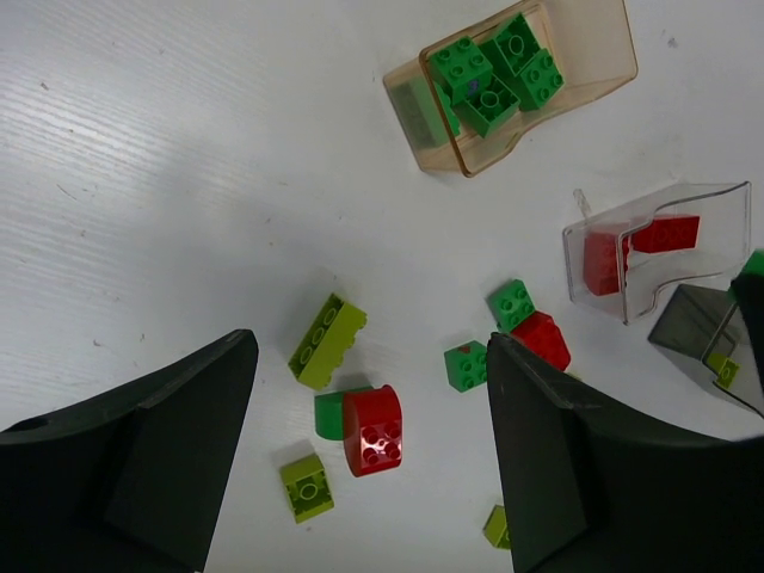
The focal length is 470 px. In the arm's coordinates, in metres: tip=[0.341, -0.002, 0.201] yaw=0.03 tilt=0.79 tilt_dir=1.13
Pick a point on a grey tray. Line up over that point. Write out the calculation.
Grey tray: pixel (691, 324)
Going straight down, the gripper lands at: (260, 265)
Gap right in the picture ≈ 0.415 m
Gap up in the picture ≈ -0.077 m
Picture right, in the arm's axes = (cos(yaw), sin(yaw)) = (cos(0.03), sin(0.03)) = (1.000, 0.030)
Picture up, in the arm's axes = (-sin(yaw), cos(yaw)) = (-0.030, 1.000)
Move = gap right × picture right + gap up × picture up = 0.415 × (1.000, 0.030) + (-0.077) × (-0.030, 1.000) = (0.417, -0.065) m
Goal = tip + move = (0.341, -0.002) + (0.417, -0.065) = (0.758, -0.067) m
Length of the move = √(0.417² + (-0.065)²) = 0.422 m
Lined up before moving (within 0.02 m)? 0.422 ≥ 0.02, so no
